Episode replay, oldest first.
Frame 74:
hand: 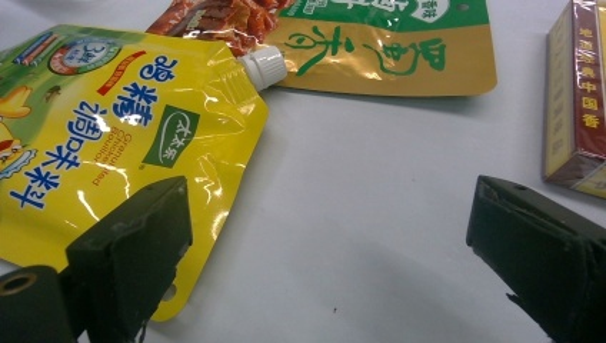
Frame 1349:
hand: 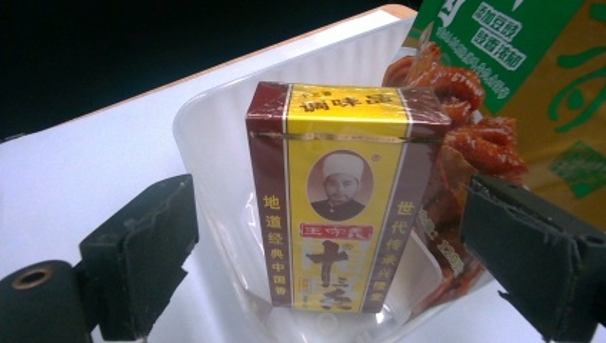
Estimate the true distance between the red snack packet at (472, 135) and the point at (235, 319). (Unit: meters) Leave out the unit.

0.160

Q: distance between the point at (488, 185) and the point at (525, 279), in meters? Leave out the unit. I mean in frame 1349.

0.025

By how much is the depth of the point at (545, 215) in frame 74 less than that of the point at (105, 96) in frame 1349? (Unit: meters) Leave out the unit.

0.987

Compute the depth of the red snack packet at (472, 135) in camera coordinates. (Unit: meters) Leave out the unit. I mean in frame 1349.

0.131

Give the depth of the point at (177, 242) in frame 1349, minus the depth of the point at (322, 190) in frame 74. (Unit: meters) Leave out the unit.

-0.072

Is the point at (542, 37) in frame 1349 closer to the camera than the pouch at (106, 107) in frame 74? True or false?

true

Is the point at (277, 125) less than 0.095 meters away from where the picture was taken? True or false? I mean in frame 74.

false

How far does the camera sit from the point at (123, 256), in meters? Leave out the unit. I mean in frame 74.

0.061

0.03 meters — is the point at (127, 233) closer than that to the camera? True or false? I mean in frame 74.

false

